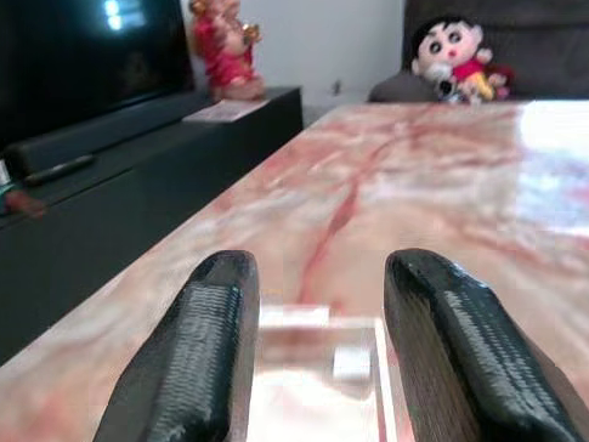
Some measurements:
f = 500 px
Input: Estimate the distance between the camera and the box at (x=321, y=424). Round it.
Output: Somewhere near 0.24 m.
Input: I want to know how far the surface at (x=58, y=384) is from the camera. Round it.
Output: Roughly 0.28 m.
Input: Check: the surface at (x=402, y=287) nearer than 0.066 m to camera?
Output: No.
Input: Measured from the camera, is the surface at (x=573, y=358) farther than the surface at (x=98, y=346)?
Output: No.
